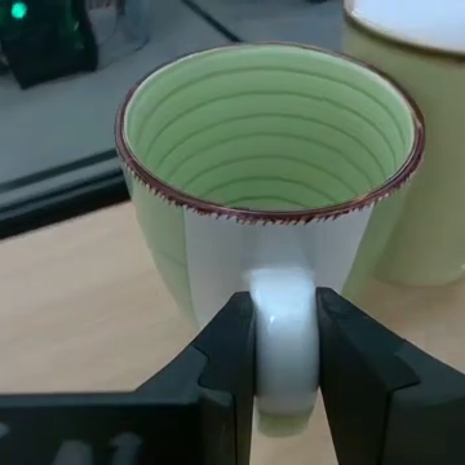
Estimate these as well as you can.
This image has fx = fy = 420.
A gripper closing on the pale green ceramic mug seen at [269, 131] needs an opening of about 8 cm.
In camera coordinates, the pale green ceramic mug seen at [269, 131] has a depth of 16 cm.
